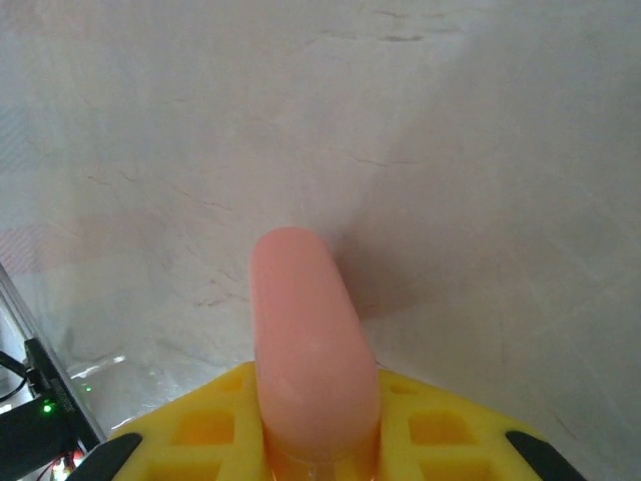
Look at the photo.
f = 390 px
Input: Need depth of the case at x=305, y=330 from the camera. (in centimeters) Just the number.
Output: 6.7
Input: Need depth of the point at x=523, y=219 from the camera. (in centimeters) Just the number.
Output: 7.5
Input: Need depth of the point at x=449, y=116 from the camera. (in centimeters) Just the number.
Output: 8.0
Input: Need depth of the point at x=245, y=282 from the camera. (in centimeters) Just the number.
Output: 14.1
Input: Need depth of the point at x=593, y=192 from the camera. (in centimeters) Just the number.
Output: 6.7
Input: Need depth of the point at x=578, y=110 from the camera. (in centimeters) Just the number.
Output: 6.5
